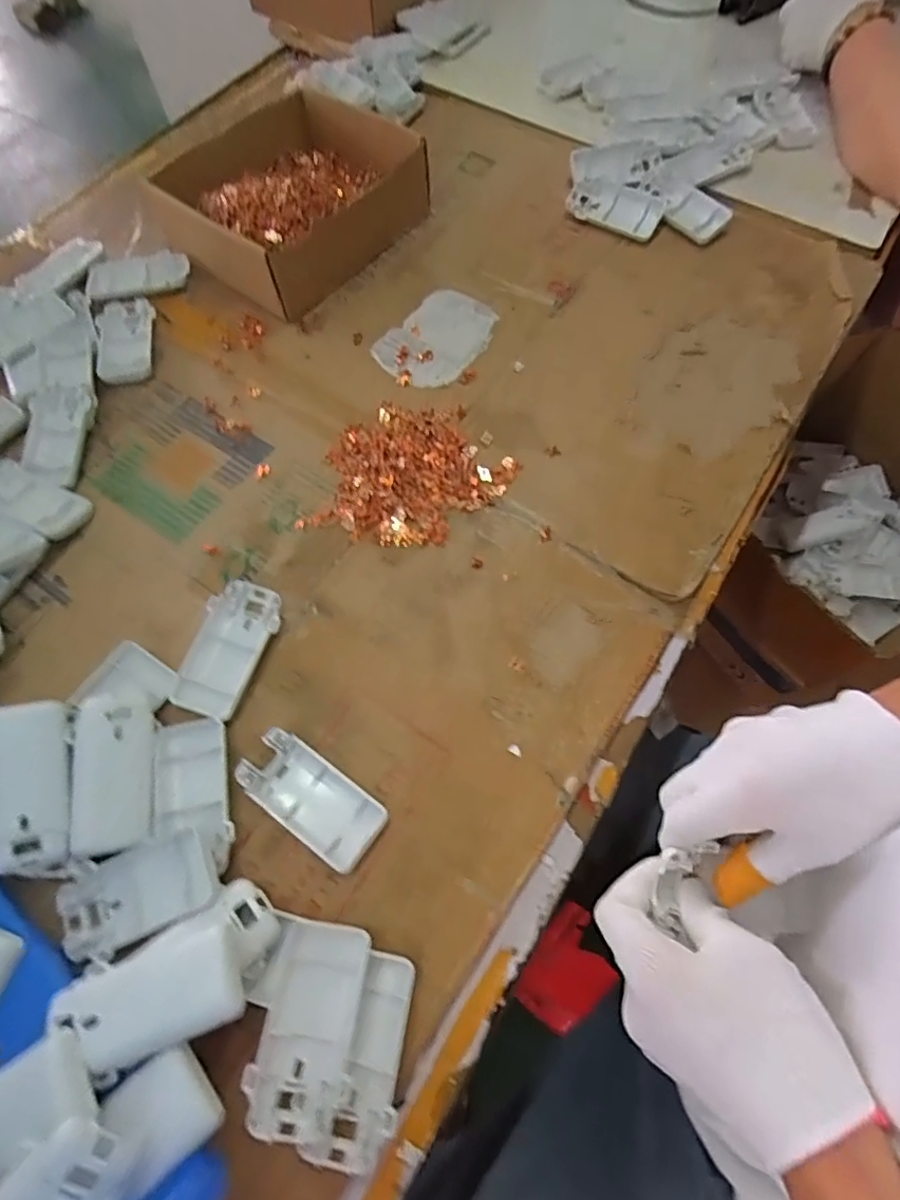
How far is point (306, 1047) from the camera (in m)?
0.32
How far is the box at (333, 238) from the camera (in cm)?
59.3
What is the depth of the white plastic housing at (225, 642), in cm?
43.0
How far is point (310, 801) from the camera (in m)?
0.39
